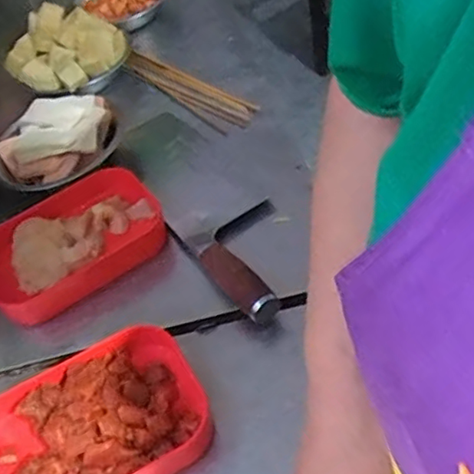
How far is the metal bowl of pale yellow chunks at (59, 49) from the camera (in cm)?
77.6
